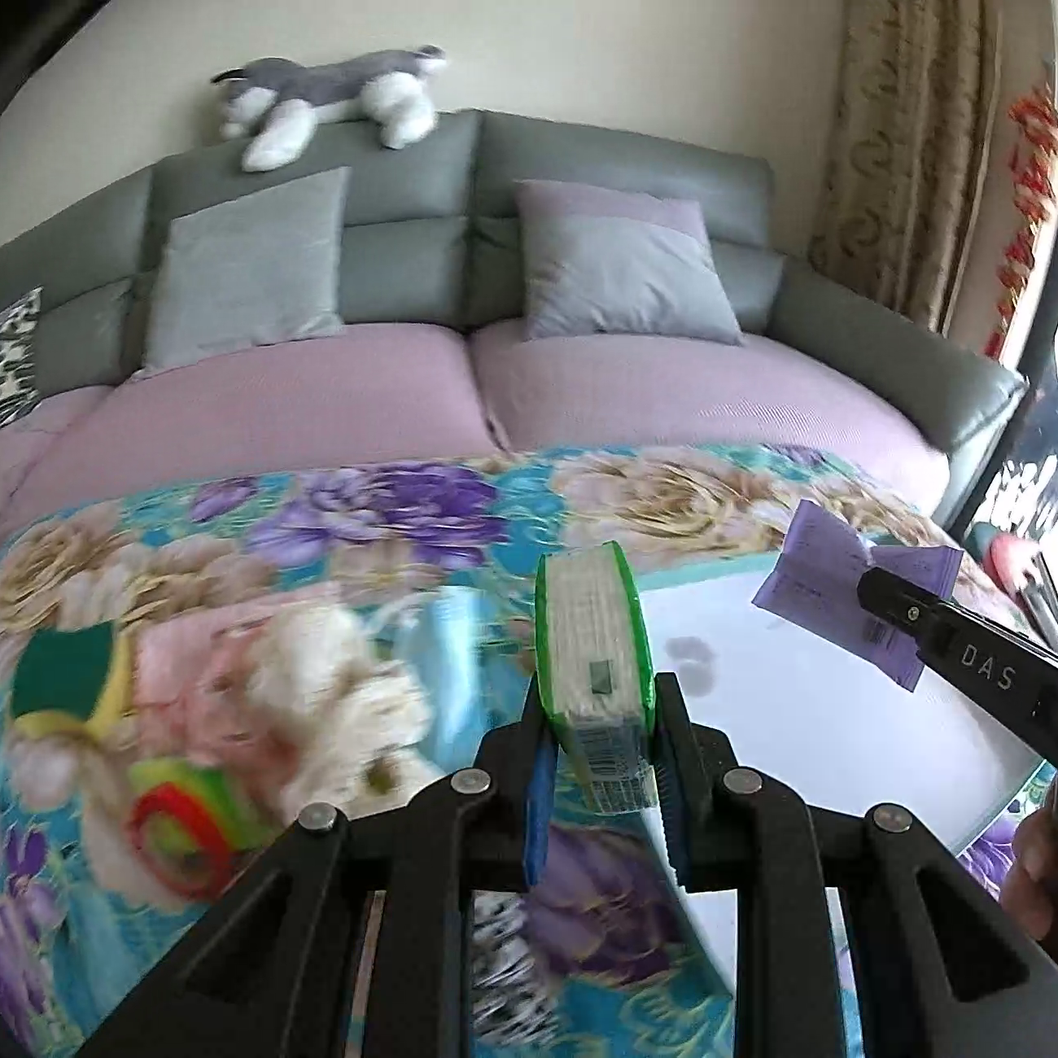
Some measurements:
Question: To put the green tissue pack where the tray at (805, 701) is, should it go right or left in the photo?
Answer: right

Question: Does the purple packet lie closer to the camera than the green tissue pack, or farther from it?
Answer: farther

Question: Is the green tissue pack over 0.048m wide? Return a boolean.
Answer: false

